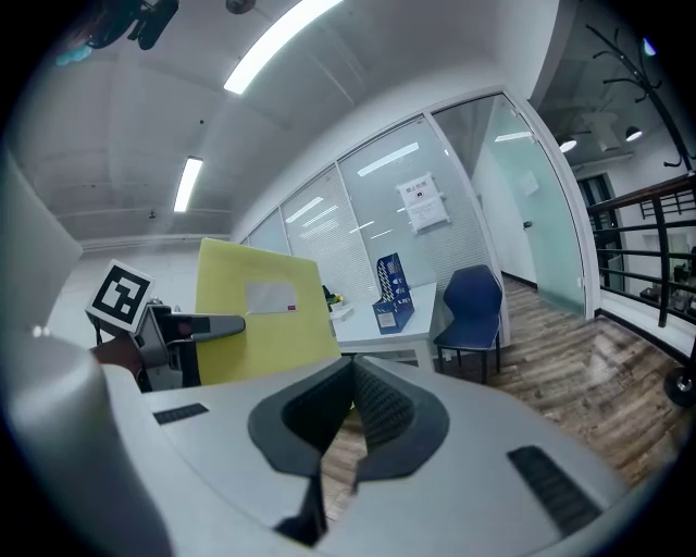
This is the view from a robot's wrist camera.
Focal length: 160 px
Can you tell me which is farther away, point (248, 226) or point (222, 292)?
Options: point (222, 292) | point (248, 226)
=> point (248, 226)
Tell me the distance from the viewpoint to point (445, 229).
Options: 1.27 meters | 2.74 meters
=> 1.27 meters
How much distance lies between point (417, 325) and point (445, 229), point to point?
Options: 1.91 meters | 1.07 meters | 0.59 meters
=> 1.07 meters
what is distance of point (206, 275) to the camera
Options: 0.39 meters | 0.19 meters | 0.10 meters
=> 0.19 meters
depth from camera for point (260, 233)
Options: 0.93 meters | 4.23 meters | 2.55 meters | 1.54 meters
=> 2.55 meters
